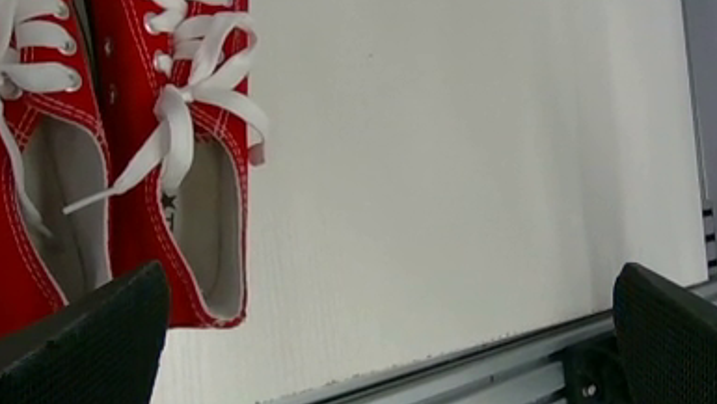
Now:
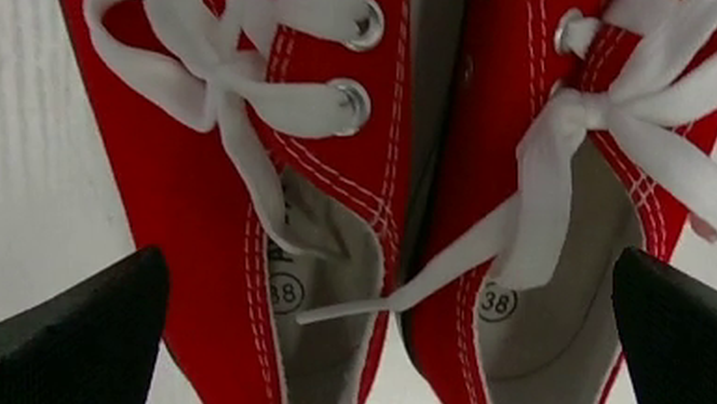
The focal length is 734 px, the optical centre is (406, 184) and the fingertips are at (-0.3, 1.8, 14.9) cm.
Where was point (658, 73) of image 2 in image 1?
[206, 68]
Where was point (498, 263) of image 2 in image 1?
[164, 165]
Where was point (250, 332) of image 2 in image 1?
[14, 242]
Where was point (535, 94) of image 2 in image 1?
[154, 87]
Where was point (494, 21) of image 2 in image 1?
[121, 60]
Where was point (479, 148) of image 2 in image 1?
[130, 121]
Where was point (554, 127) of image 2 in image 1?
[169, 94]
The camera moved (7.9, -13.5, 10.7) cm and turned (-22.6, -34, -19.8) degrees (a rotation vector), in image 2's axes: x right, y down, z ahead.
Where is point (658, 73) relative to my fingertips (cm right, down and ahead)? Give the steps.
Match in image 1: (206, 68)
Lens distortion: small
Corrected for the turn = (206, 68) rotated by (22.6, 34, 19.8) degrees = (782, -275)
Shift in y = -275 - 73 = -348 px
Pixels from centre = -275 - 184 = -459 px
Depth = (focal length × move down - pixels from centre × move ahead) / shift = (734 × (-13.5) - (-459) × 10.7) / (-348) = (-9909 - (-4911.3)) / (-348) = -4997.7 / (-348) = 14.4 cm
Right of the camera = (x - centre x) × depth / focal length = (658 - 406) × 14.4 / 734 = 4.9 cm
Down from the camera = (y - centre y) × depth / focal length = (73 - 184) × 14.4 / 734 = -2.2 cm
From the fingertips = (right, down, depth) - fingertips = (4.9, -2.2, 14.4) - (-0.3, 1.8, 14.9) = (5.2, -4.0, -0.5) cm
Between the fingers? no
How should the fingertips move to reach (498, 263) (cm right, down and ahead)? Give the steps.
Match in image 1: (164, 165)
Lens distortion: small
Corrected for the turn = (164, 165) rotated by (22.6, 34, 19.8) degrees = (689, -157)
Shift in y = -157 - 263 = -420 px
Pixels from centre = -157 - 184 = -341 px
Depth = (focal length × move down - pixels from centre × move ahead) / shift = (734 × (-13.5) - (-341) × 10.7) / (-420) = (-9909 - (-3648.7)) / (-420) = -6260.3 / (-420) = 14.9 cm
Right of the camera = (x - centre x) × depth / focal length = (498 - 406) × 14.9 / 734 = 1.9 cm
Down from the camera = (y - centre y) × depth / focal length = (263 - 184) × 14.9 / 734 = 1.6 cm
From the fingertips = (right, down, depth) - fingertips = (1.9, 1.6, 14.9) - (-0.3, 1.8, 14.9) = (2.2, -0.2, 0.0) cm
Between the fingers? maybe
